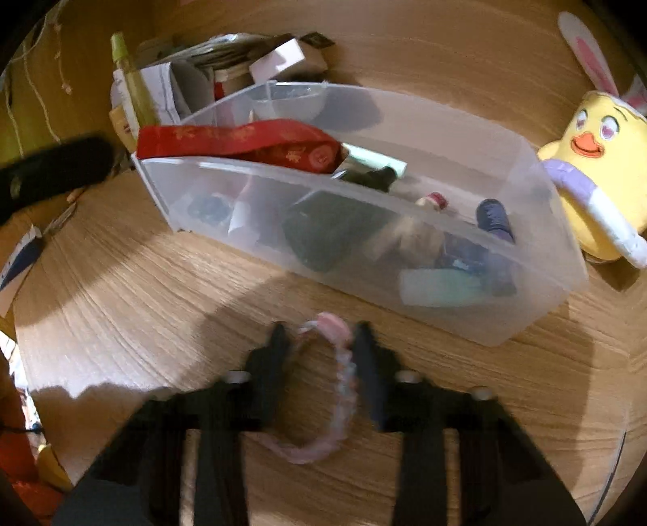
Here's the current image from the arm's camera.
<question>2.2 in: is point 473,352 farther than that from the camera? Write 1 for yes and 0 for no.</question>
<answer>1</answer>
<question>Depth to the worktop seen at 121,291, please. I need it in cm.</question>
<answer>15.1 cm</answer>
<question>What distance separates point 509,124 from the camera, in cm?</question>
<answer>20.3 cm</answer>
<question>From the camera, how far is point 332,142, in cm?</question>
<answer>14.6 cm</answer>
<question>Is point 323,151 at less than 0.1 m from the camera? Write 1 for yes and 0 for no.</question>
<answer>0</answer>
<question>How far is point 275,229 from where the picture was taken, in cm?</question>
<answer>12.4 cm</answer>
